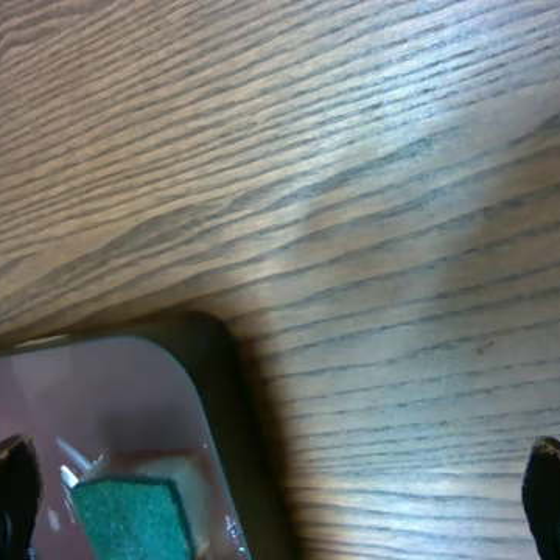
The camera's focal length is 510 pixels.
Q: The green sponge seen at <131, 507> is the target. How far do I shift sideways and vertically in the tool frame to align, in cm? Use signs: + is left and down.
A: (+6.2, +10.2)
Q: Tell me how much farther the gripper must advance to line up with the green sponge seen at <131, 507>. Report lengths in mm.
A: 77
